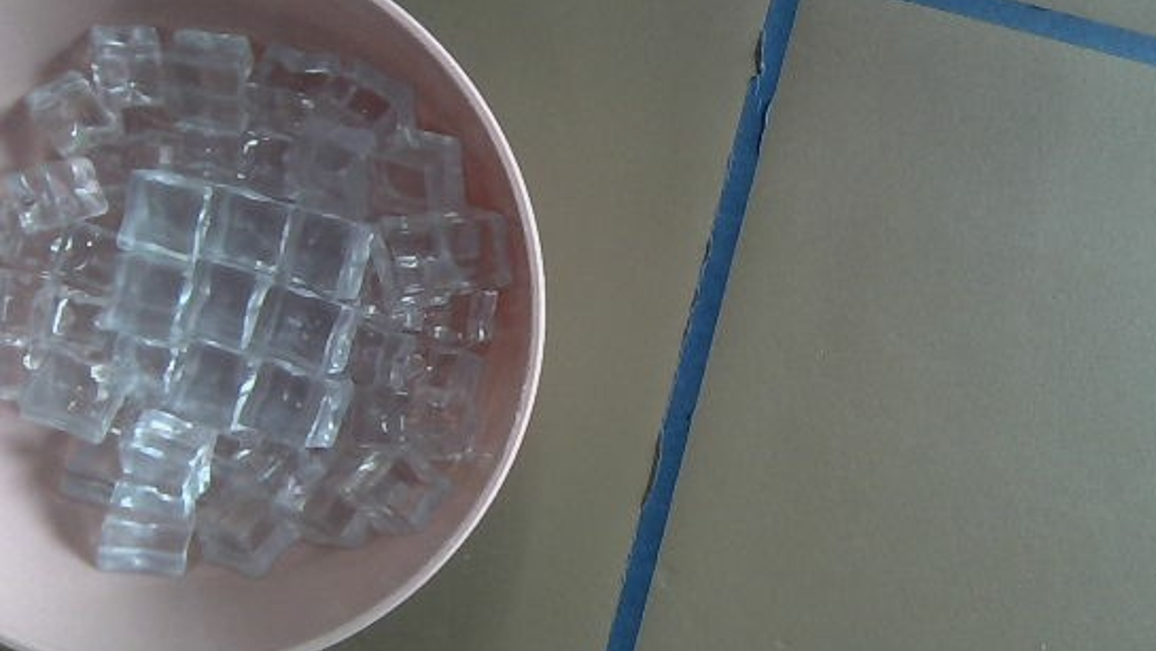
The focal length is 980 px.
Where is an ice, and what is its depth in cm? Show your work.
Location: (68, 111)
Endpoints: (46, 85), (93, 142)
Span in the image = √((93 - 46)² + (142 - 85)²) = 74 px
Actual span ≈ 2.1 cm
Distance = focal length × actual span / span in the image = 980 × 2.1 / 74 = 27.8 cm
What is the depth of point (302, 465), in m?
0.306
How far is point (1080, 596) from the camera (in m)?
0.361
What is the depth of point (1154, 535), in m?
0.361
